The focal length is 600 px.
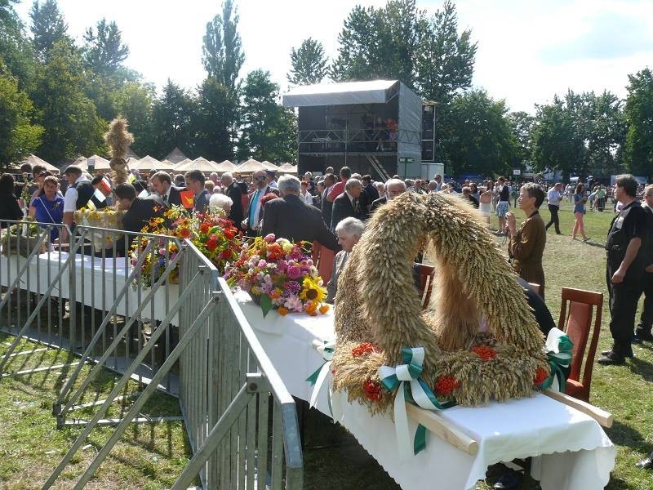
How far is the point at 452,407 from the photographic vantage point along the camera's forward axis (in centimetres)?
282

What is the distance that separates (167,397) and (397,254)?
3.40 metres

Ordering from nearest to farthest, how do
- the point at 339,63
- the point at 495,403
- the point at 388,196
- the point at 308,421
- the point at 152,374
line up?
the point at 495,403, the point at 308,421, the point at 152,374, the point at 388,196, the point at 339,63

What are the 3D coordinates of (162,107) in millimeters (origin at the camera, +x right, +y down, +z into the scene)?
(-15636, -13141, 57750)

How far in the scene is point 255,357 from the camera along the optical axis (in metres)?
2.06

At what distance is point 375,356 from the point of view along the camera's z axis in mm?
3139

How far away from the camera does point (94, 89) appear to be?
6266cm

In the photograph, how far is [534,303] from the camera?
3.54m

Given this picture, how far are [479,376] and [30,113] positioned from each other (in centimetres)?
4527

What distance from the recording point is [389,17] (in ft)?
207

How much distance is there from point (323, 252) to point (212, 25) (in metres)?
63.1

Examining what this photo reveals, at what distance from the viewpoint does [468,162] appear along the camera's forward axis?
6384 cm

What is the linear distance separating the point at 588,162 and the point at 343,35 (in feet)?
125

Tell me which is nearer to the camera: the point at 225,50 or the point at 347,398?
the point at 347,398

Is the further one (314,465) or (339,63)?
(339,63)

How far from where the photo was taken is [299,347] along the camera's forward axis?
4.38m

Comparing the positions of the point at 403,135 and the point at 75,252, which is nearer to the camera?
the point at 75,252

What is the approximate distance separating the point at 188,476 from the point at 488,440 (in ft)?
4.02

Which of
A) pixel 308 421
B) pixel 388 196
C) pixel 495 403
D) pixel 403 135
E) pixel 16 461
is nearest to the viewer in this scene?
pixel 495 403

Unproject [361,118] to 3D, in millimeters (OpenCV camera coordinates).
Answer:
(1774, -6490, 30906)

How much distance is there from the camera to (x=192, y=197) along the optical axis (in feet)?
28.4

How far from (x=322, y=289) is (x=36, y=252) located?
4.25 meters

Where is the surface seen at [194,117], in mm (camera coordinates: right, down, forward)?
(-12697, -12304, 58219)
